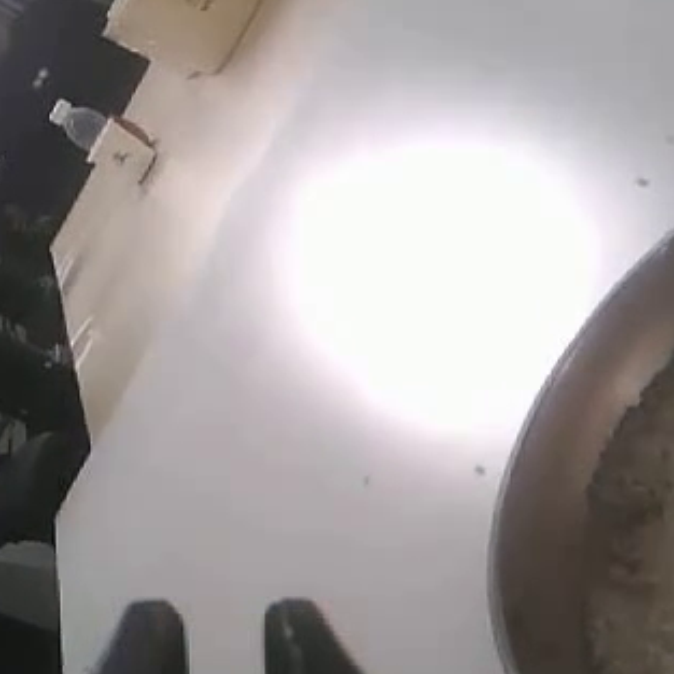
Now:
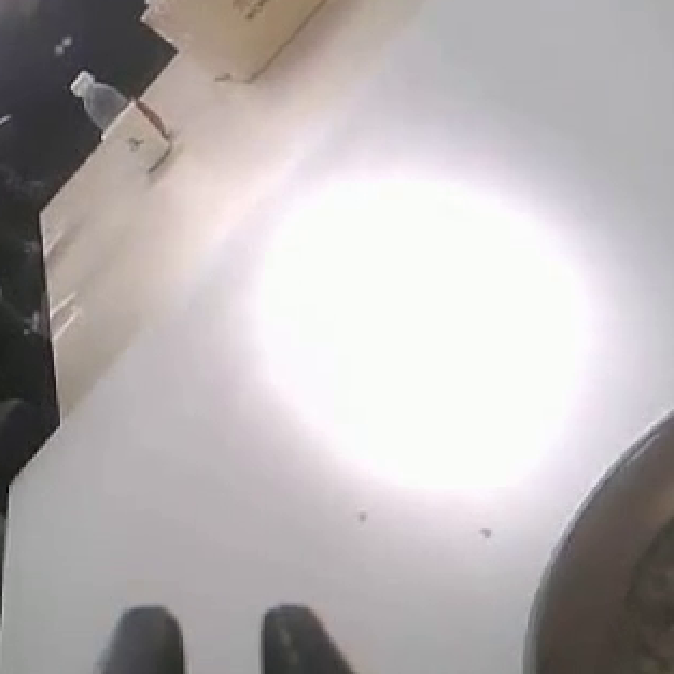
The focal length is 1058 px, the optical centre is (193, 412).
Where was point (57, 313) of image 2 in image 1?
[77, 340]
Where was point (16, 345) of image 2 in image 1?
[42, 380]
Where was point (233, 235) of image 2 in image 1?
[220, 227]
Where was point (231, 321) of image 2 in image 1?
[227, 312]
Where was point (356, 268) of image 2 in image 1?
[331, 233]
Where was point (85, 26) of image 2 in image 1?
[57, 54]
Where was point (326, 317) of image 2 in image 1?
[310, 288]
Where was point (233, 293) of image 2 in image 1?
[226, 284]
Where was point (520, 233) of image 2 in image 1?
[474, 164]
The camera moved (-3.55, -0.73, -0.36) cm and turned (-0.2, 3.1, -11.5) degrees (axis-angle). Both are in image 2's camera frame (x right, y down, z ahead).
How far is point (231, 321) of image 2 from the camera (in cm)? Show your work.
Match in image 1: (227, 312)
Lens distortion: small
With the camera's turn undone = (227, 312) rotated by (0.2, -3.1, 11.5) degrees = (190, 311)
Disparity in x = 190 - 231 = -41 px
Pixels from centre = 190 - 193 = -3 px
Depth = (focal length * move right - pixels from centre * move ahead) / disparity = (1058 * (-3.55) - (-3) * (-0.36)) / (-41) = (-3755.9 - 1.08) / (-41) = -3756.98 / (-41) = 91.6 cm
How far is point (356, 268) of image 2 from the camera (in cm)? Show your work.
Match in image 1: (331, 233)
Lens distortion: small
With the camera's turn undone = (331, 233) rotated by (0.2, -3.1, 11.5) degrees = (307, 256)
Disparity in x = 307 - 356 = -49 px
Pixels from centre = 307 - 193 = 114 px
Depth = (focal length * move right - pixels from centre * move ahead) / disparity = (1058 * (-3.55) - 114 * (-0.36)) / (-49) = (-3755.9 - (-41.04)) / (-49) = -3714.86 / (-49) = 75.8 cm
